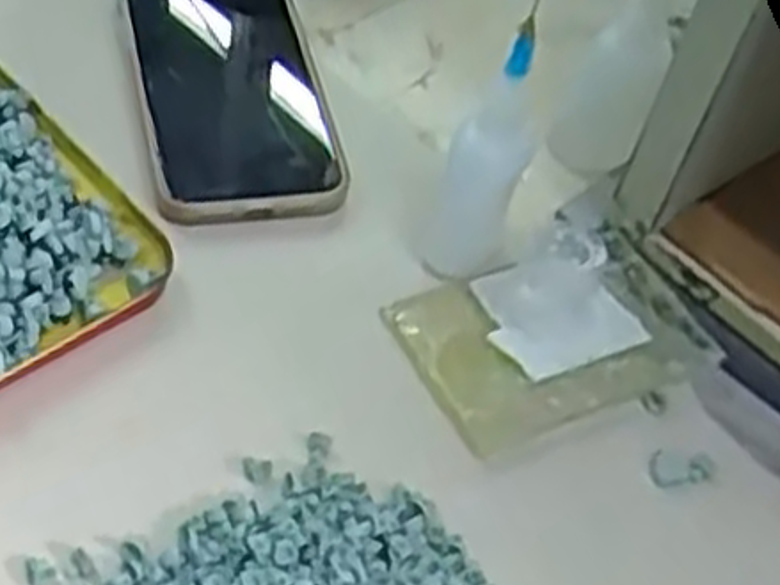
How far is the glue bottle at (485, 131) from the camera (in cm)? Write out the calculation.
Endpoints: (536, 0), (460, 279)
Real span ≈ 10.5 cm
Apparent span = √((536 - 460)² + (279 - 0)²) = 289 px
Focal length ≈ 1280 px
Depth = focal length × real span / apparent span = 1280 × 10.5 / 289 = 46.5 cm
